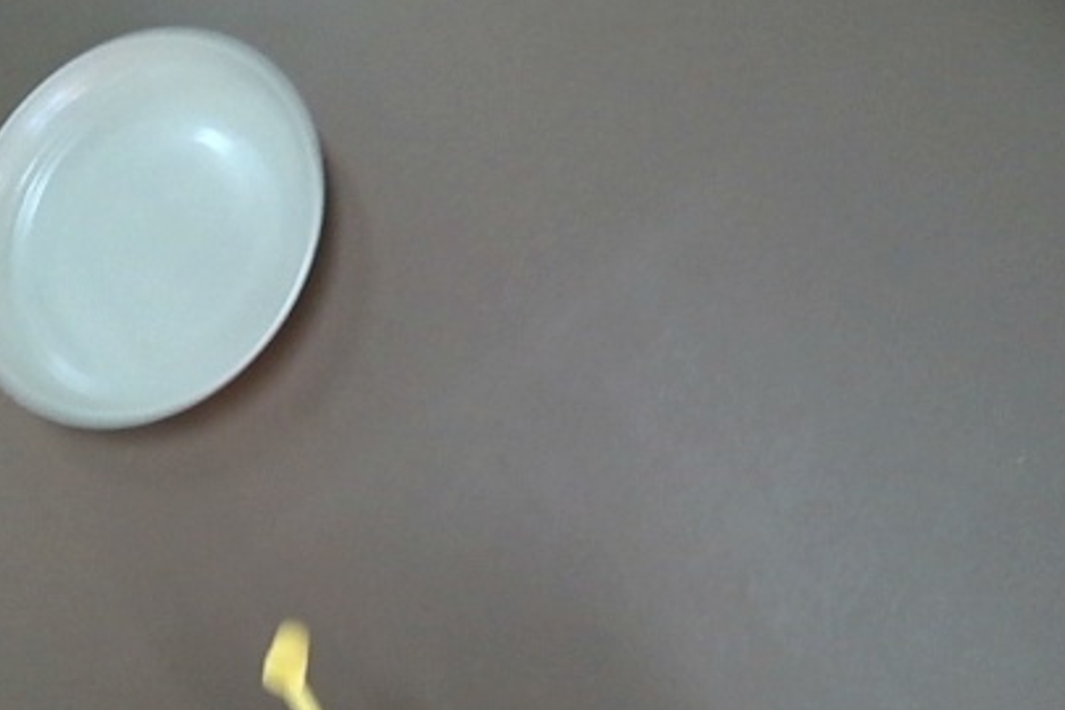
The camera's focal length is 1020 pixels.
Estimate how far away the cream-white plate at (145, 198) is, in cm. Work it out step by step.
True size ~ 20.3 cm
Opposite edges: (44, 417), (233, 41)
Size in the image = sqrt((233 - 44)**2 + (417 - 41)**2) = 421 px
Distance from the camera = focal length * true size / size in the image = 1020 * 20.3 / 421 = 49.2 cm
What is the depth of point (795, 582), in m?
0.398
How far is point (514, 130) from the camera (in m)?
0.467
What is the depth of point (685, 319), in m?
0.429
